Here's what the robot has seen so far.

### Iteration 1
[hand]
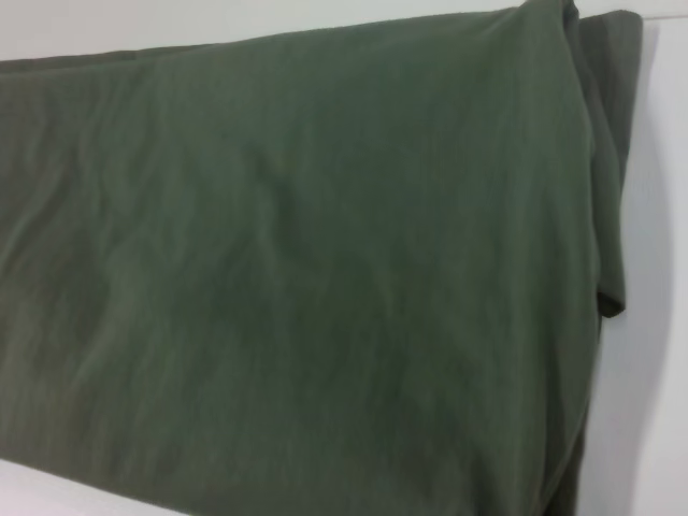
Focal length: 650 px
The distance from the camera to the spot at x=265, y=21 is 38.5 cm.
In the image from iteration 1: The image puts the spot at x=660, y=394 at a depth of 25.2 cm.
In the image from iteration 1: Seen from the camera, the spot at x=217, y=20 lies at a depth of 39.7 cm.

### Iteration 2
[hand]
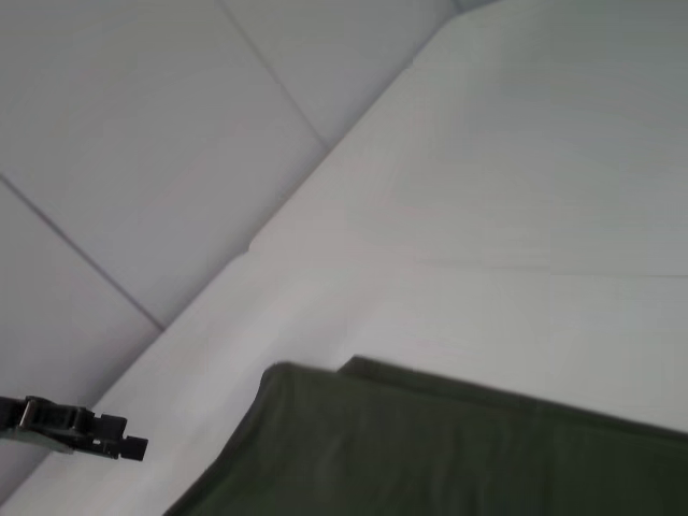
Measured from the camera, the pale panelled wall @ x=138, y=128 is 84.7 cm away.
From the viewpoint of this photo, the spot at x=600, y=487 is 34.8 cm away.
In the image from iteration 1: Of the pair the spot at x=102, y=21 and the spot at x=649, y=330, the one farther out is the spot at x=102, y=21.
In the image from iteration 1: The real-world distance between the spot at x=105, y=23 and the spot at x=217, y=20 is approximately 8.2 cm.
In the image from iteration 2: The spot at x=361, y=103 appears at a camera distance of 104.7 cm.
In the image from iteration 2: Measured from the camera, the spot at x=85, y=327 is 82.8 cm away.
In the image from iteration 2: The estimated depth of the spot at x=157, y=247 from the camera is 87.5 cm.
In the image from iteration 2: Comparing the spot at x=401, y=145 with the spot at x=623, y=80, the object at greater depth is the spot at x=401, y=145.
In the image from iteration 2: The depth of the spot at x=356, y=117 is 104.5 cm.
